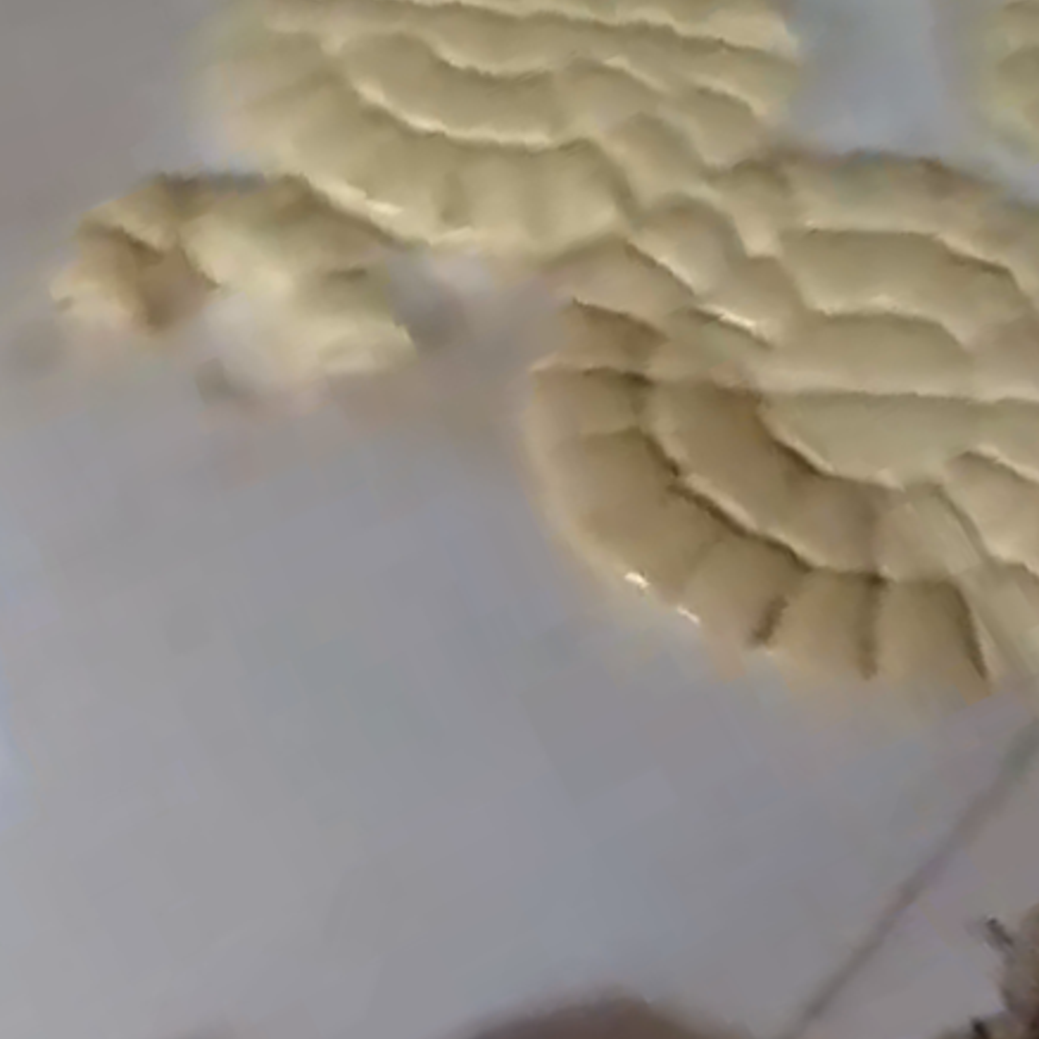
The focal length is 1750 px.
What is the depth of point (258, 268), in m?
0.811
